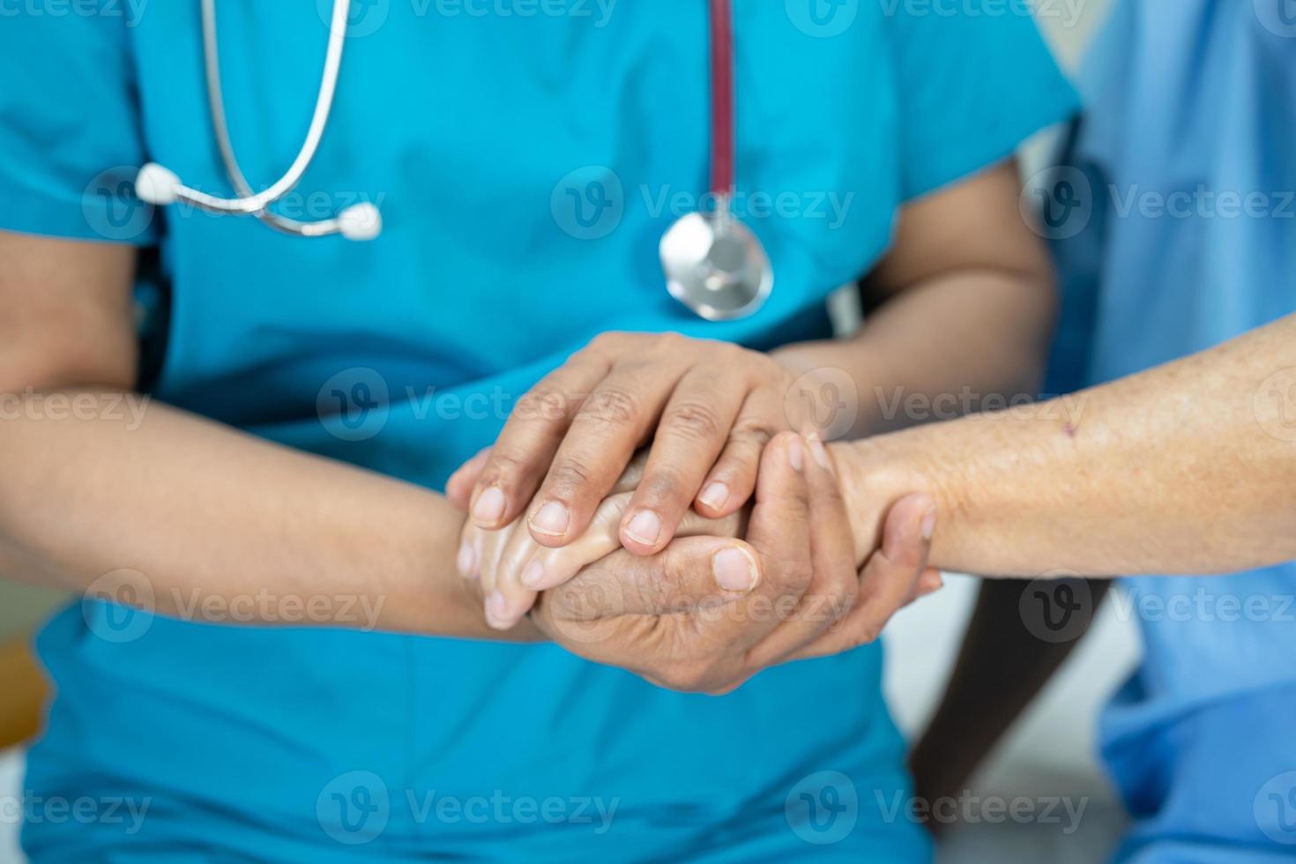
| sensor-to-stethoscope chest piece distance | 28.5 in |
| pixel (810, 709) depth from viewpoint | 30.9 in |
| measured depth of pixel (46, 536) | 26.7 in |
